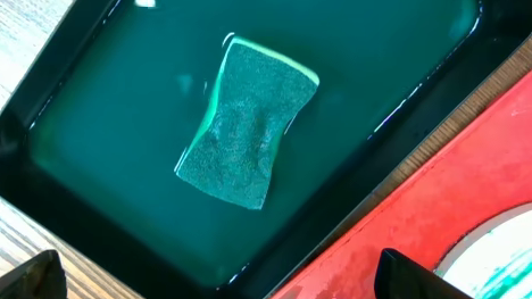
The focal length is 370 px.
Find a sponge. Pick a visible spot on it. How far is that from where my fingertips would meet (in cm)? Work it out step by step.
Where the fingertips would meet: at (217, 270), depth: about 9.5 cm
Sponge: at (247, 124), depth: about 21.2 cm
Ahead = object depth - fingertip depth = 21.2 - 9.5 = 11.7 cm
Right of the fingertips: about 1.6 cm
Down from the fingertips: about -4.2 cm
Distance = sqrt(ahead^2 + right^2 + down^2) = sqrt(11.7^2 + 1.6^2 + (-4.2)^2) = 12.5 cm
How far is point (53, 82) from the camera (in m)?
0.222
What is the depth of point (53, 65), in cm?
20.9
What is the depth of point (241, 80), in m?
0.205
